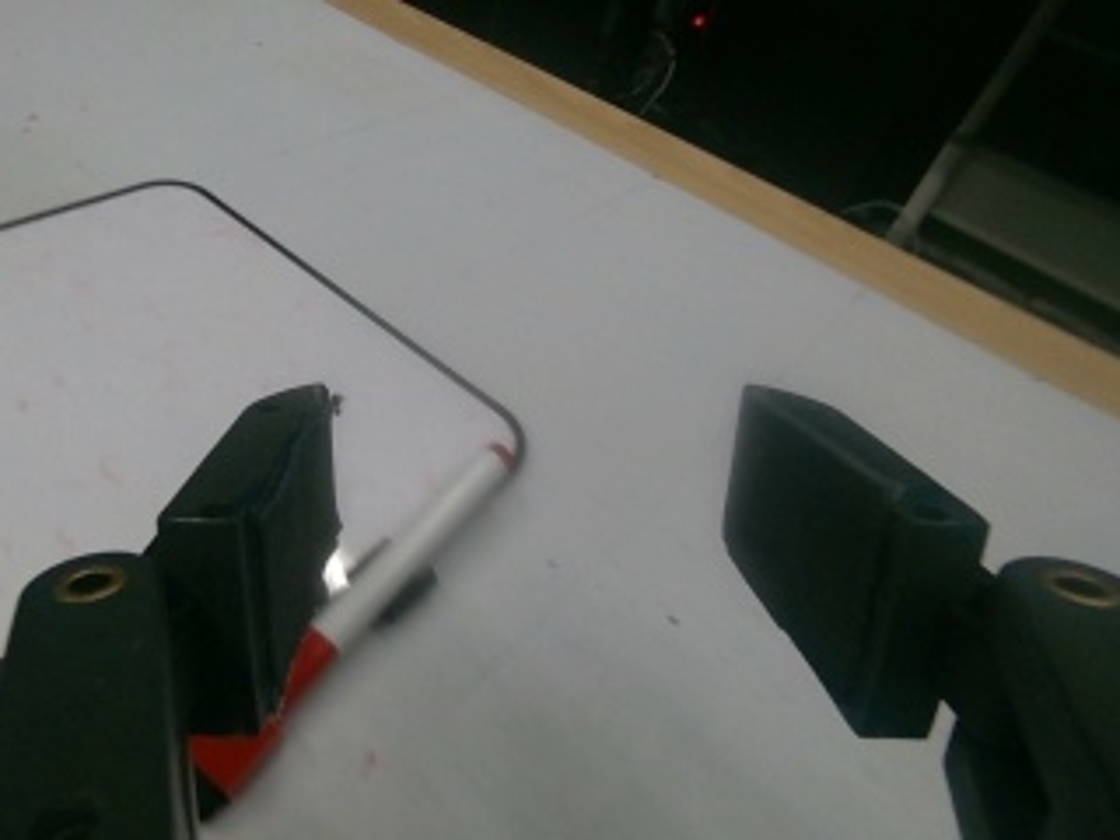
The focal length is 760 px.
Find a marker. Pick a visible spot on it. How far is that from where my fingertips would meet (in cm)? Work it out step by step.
Where the fingertips would meet: at (531, 463), depth ≈ 11.2 cm
Marker: at (229, 757), depth ≈ 16.1 cm
Ahead = object depth - fingertip depth = 16.1 - 11.2 = 4.9 cm
Right of the fingertips ≈ -6.0 cm
Down from the fingertips ≈ 6.6 cm
Straight-line distance = √(ahead² + right² + down²) = √(4.9² + (-6.0)² + 6.6²) = 10.2 cm
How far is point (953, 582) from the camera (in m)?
0.071
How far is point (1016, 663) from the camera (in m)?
0.061
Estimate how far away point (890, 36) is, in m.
1.440
